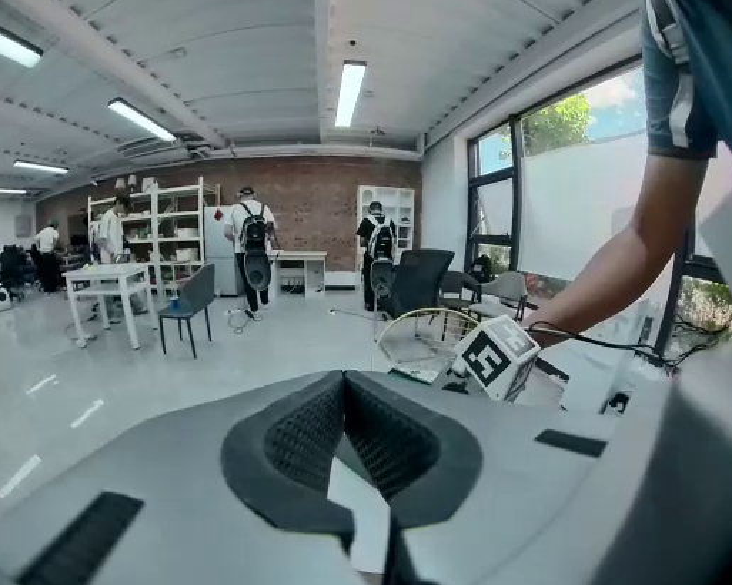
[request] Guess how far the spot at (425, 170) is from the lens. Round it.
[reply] Along the camera's viewing axis, the spot at (425, 170) is 388 centimeters out.
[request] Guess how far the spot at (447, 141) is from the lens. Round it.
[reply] Along the camera's viewing axis, the spot at (447, 141) is 305 centimeters out.
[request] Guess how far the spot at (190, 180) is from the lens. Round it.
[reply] Along the camera's viewing axis, the spot at (190, 180) is 318 centimeters out.
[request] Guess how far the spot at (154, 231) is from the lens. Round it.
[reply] Along the camera's viewing axis, the spot at (154, 231) is 277 centimeters out.
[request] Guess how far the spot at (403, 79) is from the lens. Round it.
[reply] Along the camera's viewing axis, the spot at (403, 79) is 190 centimeters out.
